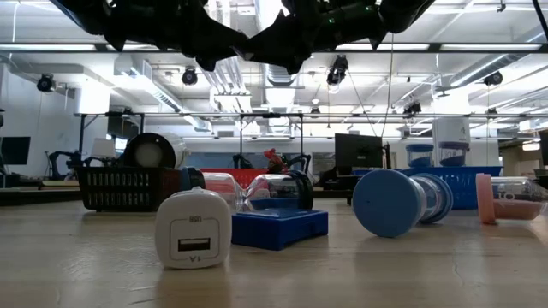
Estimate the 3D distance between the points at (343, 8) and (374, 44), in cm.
7.3
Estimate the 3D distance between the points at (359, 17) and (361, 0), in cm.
3.0
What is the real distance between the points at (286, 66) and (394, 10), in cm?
17.5
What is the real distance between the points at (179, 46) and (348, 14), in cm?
25.5
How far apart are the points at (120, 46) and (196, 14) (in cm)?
15.5
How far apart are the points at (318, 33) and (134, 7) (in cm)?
27.4
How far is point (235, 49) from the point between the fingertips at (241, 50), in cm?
2.1
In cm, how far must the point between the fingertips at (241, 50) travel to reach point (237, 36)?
2.5
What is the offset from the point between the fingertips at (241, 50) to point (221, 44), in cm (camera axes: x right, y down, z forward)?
-2.8, -0.3, -1.9
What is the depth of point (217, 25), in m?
0.398
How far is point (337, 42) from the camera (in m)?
0.422
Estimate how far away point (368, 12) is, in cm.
40.7
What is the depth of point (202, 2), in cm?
45.1
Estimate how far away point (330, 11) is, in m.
0.406
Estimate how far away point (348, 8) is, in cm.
40.7
